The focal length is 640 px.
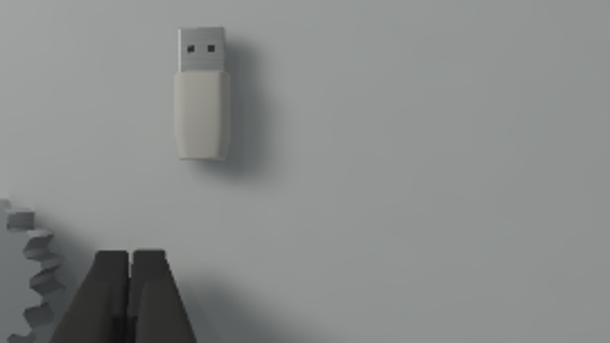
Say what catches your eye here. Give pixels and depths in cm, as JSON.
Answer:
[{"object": "plug", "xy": [202, 95], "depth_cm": 16.0}]

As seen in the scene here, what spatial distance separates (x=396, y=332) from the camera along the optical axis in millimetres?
169

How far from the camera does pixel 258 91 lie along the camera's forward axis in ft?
0.557

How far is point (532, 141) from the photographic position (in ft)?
0.568

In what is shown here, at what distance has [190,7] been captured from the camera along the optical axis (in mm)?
170
